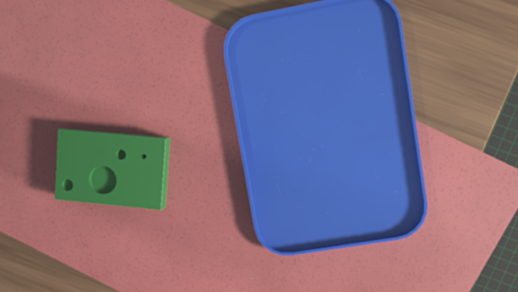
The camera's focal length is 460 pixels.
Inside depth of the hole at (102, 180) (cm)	0.5
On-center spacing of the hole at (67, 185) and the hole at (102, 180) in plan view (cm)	3.3
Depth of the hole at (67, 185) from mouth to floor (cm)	0.4
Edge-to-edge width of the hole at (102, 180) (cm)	2.5
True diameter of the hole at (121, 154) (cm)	0.9
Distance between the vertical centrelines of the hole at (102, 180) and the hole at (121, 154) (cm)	2.9
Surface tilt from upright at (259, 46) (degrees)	90
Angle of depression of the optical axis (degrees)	86
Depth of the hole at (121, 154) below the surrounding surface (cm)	0.5
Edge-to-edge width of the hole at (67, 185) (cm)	1.1
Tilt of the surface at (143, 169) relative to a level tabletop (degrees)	0
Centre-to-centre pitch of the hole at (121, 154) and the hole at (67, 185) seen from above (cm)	5.7
